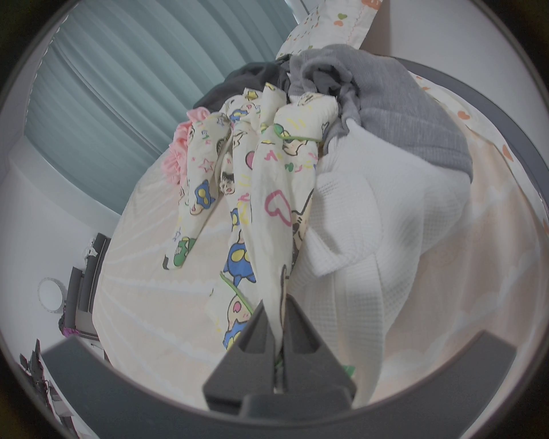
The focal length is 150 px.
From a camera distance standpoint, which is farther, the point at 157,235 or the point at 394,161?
the point at 157,235

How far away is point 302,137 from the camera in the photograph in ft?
0.465

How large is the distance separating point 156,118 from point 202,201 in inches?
59.78

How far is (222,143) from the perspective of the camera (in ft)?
0.771

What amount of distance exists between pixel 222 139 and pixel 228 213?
0.143 metres

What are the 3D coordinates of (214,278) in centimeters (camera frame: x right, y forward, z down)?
(-6.8, 15.6, 6.7)

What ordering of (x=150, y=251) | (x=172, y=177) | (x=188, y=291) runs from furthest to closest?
(x=172, y=177) → (x=150, y=251) → (x=188, y=291)

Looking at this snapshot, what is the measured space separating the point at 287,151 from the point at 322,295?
13.3 centimetres

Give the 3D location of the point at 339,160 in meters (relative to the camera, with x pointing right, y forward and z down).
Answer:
(0.060, 0.122, -0.053)

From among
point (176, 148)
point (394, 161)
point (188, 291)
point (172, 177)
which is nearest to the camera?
point (394, 161)

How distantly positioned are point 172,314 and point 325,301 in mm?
207

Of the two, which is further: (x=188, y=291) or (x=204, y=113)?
(x=204, y=113)

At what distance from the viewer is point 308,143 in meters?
0.141

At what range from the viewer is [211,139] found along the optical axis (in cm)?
21.3

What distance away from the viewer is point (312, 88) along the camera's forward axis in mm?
154

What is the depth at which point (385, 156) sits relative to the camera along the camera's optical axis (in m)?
0.092

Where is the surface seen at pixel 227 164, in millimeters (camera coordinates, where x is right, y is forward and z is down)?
(-70, 214, -84)

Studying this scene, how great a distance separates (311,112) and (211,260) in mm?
206

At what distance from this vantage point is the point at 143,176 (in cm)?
105.3

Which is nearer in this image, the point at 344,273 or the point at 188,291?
the point at 344,273

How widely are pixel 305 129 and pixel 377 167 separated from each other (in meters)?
0.084

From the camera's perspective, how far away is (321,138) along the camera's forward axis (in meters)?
0.145

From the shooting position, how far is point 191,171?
207 millimetres
